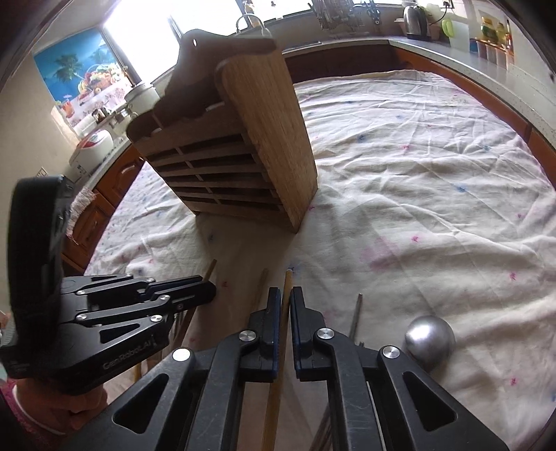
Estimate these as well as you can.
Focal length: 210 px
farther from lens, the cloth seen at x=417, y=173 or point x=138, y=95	point x=138, y=95
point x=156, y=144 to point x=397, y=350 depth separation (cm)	8.6
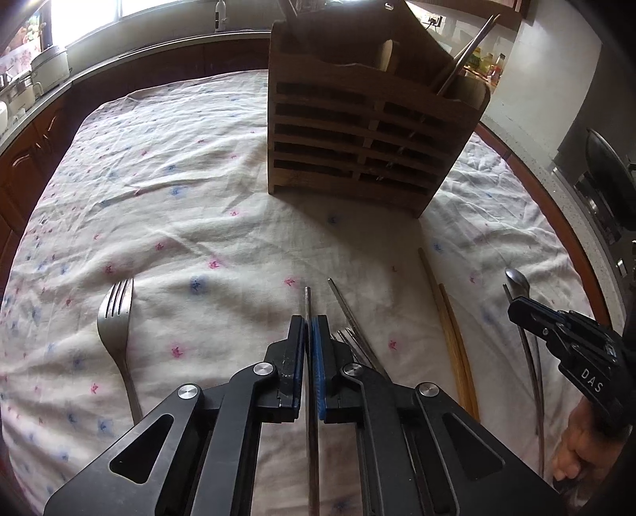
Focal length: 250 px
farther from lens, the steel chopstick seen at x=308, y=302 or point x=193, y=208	point x=193, y=208
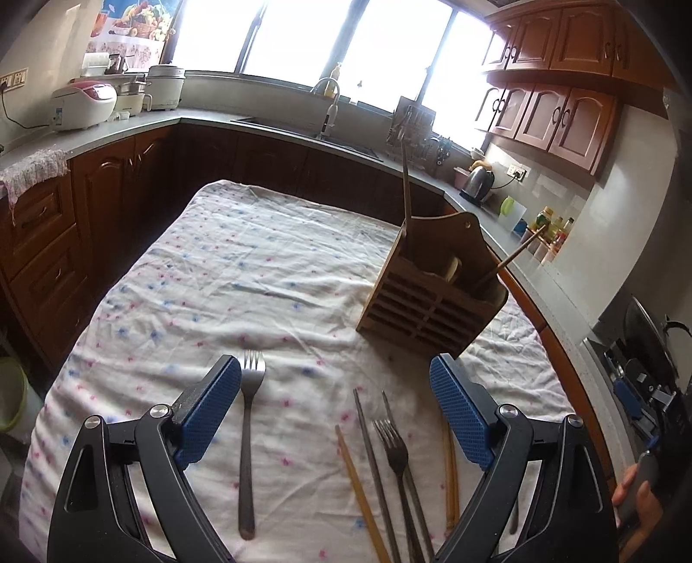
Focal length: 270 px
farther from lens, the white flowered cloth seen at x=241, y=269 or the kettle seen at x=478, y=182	kettle
